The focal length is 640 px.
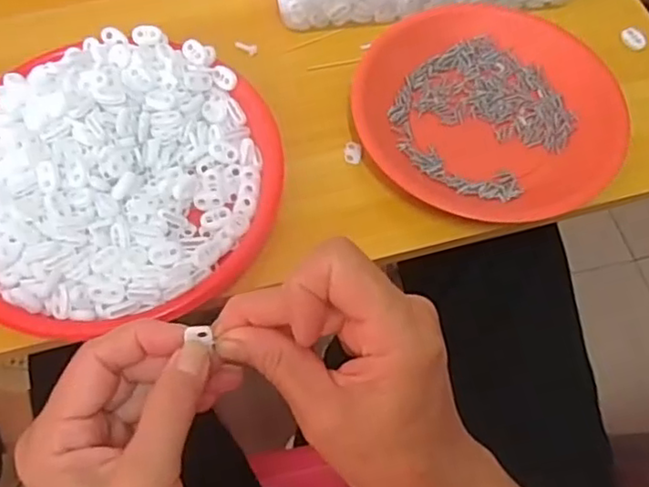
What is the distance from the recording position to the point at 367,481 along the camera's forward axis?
0.258 metres

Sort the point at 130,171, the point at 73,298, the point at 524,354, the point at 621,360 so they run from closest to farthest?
the point at 73,298 < the point at 130,171 < the point at 524,354 < the point at 621,360

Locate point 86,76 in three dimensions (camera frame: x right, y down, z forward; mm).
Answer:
(-171, -120, 450)

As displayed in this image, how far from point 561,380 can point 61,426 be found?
365 millimetres

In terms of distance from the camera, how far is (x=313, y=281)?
250 millimetres

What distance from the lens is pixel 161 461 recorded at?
0.821 feet

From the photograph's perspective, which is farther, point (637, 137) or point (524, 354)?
point (637, 137)

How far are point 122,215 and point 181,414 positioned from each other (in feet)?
0.667

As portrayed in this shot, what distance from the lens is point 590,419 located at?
18.84 inches

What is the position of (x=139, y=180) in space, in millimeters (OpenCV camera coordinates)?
(-129, -44, 441)

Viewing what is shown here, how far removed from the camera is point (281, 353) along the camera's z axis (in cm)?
26.9

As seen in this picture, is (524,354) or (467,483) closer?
(467,483)

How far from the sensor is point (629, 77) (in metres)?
0.546

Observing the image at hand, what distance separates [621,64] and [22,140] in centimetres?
47.5

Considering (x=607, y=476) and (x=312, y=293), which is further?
(x=607, y=476)

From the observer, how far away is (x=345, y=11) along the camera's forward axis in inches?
20.35

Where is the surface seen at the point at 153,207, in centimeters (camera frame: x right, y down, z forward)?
(-11.7, -2.5, 43.4)

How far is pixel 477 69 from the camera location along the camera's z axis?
51.6cm

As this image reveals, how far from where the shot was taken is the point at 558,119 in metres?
0.499

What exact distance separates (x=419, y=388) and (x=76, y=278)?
247 millimetres

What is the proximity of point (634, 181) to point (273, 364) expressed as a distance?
0.398 meters

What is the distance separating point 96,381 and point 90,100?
0.247 meters

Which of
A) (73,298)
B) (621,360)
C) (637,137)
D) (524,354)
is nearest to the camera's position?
(73,298)
